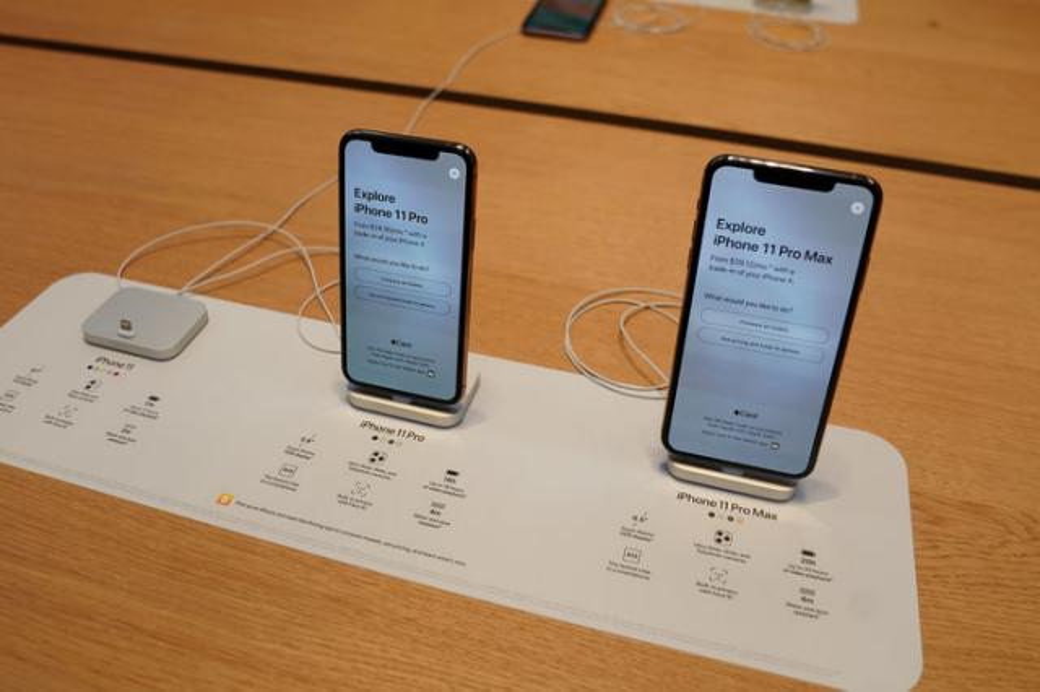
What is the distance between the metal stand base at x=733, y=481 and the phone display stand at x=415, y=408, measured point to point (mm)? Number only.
182
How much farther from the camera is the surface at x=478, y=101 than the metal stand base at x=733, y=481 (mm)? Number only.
354
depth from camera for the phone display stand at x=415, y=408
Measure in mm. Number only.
728
